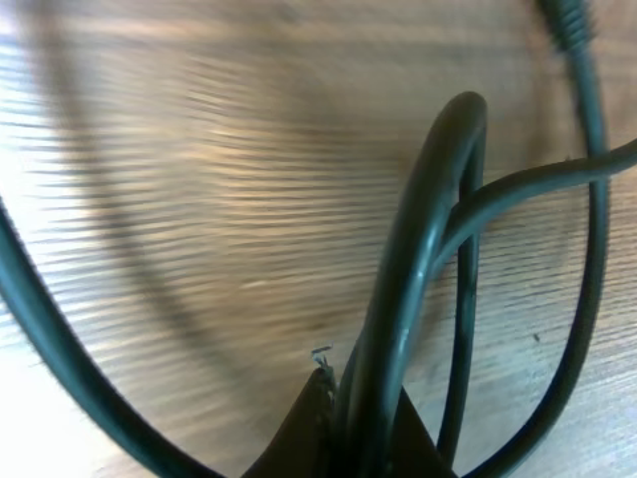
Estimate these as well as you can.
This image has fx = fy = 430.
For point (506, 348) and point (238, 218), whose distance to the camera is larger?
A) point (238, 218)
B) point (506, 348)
B

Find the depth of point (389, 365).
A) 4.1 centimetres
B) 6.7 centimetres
B

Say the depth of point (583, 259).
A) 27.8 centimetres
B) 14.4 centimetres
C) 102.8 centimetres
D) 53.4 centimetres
B

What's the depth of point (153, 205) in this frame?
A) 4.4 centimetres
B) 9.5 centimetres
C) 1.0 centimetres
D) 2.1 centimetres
B

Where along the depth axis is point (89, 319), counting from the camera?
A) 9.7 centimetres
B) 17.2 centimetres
A

